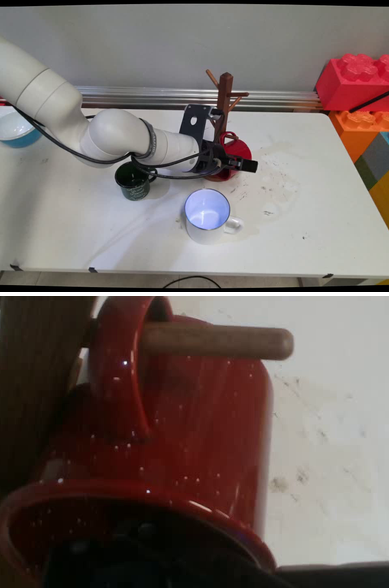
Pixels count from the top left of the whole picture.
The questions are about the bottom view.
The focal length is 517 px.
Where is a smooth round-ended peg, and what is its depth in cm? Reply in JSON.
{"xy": [217, 344], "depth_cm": 14.8}
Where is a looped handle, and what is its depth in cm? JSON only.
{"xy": [118, 354], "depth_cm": 14.7}
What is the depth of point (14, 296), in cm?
13.7
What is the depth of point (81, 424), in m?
0.17
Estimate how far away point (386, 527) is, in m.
0.34
